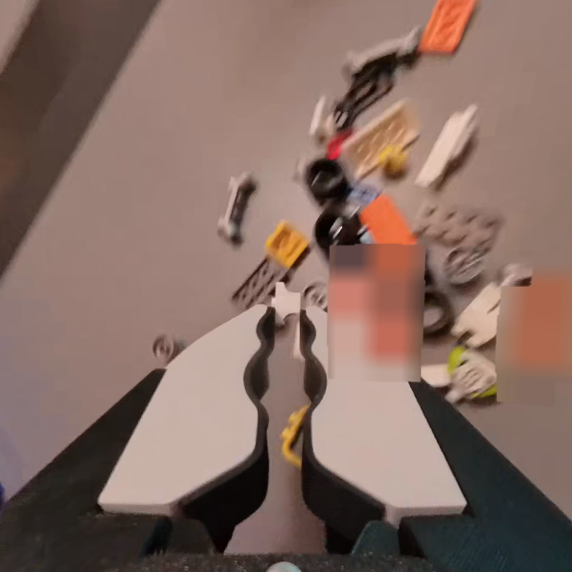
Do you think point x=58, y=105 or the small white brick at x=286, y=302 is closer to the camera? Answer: The small white brick at x=286, y=302
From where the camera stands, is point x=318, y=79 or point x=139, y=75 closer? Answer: Point x=318, y=79
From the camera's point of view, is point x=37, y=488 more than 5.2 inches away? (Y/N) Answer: N
